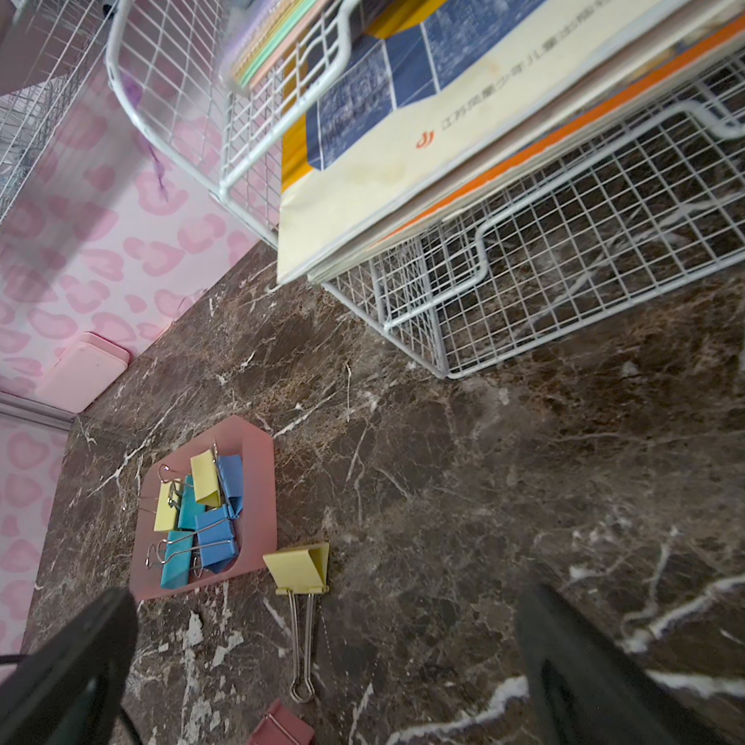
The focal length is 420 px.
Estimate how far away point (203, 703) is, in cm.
35.9
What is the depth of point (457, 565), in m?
0.256
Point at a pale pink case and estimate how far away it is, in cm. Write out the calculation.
Location: (95, 361)
Edges: (62, 355), (101, 392)
Size in the image = sqrt((101 - 62)^2 + (392 - 355)^2) = 54 px
Physical size ≈ 9.3 cm
Depth = focal length * physical size / size in the image = 420 * 9.3 / 54 = 72.3 cm
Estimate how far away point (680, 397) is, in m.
0.210
